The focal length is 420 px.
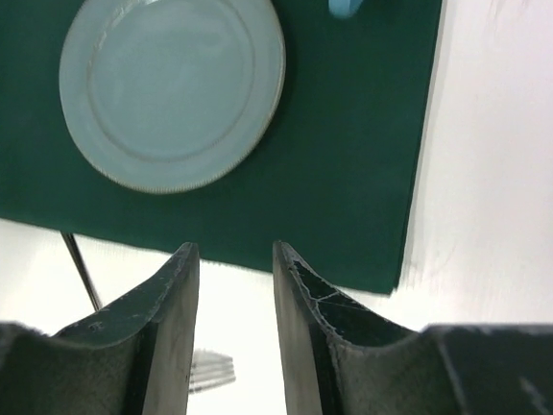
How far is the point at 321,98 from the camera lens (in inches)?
14.12

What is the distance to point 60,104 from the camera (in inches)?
15.91

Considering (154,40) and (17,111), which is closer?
(154,40)

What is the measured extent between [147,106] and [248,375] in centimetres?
26.6

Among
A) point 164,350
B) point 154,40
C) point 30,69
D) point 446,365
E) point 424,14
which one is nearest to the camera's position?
point 446,365

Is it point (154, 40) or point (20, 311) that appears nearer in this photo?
point (154, 40)

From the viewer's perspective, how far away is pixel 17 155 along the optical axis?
0.412 m

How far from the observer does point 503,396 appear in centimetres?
3.2

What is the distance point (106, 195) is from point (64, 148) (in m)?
0.069

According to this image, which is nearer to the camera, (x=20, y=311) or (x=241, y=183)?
(x=241, y=183)

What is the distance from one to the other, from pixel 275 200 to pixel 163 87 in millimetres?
149

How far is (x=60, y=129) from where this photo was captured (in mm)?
404

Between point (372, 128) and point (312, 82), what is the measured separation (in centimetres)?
6.5

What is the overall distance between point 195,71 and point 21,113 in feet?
0.655

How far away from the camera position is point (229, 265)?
1.247 feet

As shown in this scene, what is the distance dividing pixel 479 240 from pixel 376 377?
0.332 m

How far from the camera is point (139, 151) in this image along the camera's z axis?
379 millimetres

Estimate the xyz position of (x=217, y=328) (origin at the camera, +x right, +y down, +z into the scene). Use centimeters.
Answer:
(-5.5, 11.1, 38.2)

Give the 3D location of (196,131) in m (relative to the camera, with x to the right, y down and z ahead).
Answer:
(-0.073, -0.069, 0.371)

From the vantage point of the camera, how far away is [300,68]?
0.362 metres

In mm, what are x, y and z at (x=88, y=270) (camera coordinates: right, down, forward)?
(-190, 64, 405)

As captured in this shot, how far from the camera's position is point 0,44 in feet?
1.369

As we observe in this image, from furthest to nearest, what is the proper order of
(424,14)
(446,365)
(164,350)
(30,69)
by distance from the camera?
(30,69) → (424,14) → (164,350) → (446,365)
